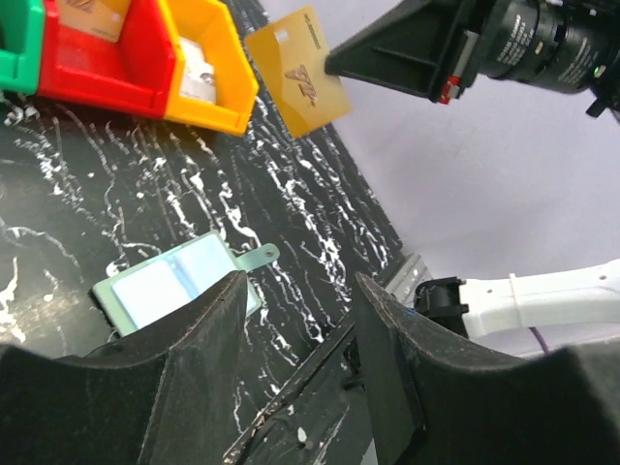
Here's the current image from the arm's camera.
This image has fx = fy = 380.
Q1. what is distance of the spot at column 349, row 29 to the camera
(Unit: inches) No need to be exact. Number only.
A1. 30

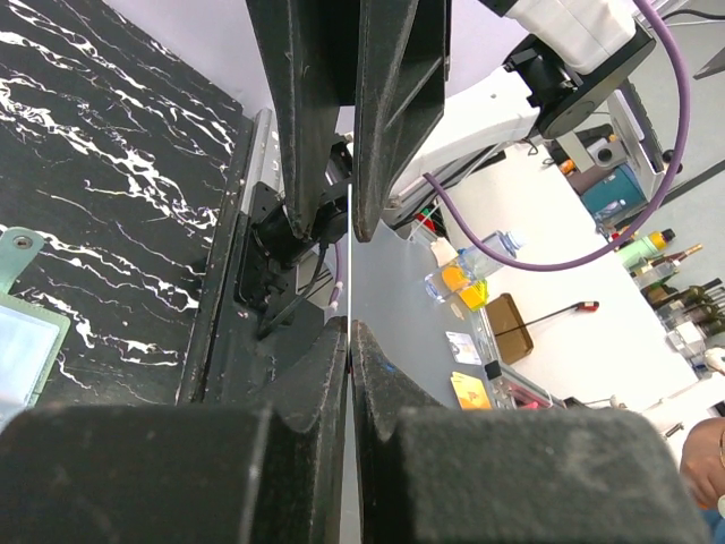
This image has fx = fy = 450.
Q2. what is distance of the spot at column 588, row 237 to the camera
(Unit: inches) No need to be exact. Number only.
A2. 99

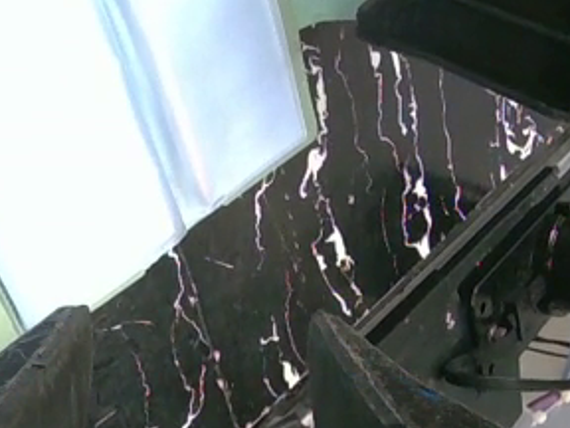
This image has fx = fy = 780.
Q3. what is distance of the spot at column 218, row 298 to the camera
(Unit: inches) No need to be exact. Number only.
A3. 11

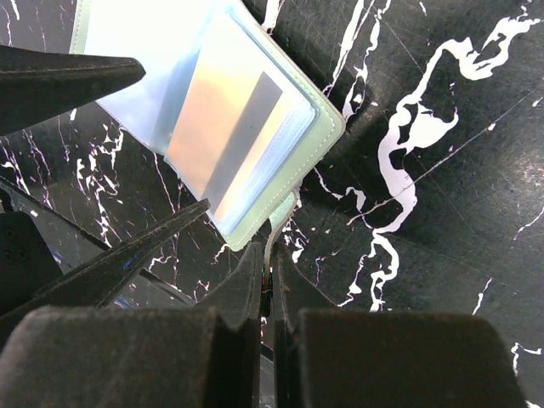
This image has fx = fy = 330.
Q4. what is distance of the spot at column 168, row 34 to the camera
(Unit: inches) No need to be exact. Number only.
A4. 6

